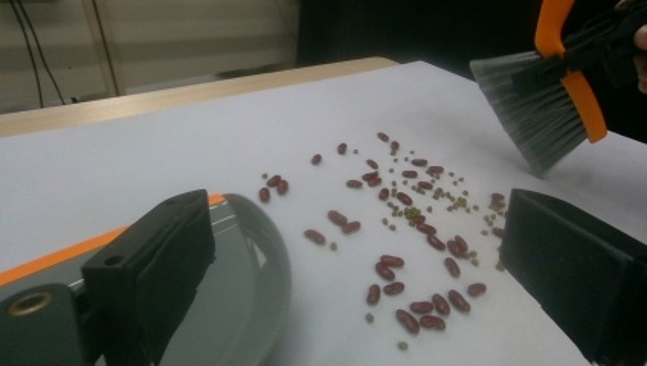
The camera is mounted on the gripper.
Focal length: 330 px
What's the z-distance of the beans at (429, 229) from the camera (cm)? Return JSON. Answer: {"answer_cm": 26}
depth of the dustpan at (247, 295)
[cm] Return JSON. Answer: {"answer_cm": 20}
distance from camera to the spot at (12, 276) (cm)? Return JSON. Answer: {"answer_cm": 18}
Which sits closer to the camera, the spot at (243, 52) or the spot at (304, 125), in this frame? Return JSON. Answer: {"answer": "spot at (304, 125)"}
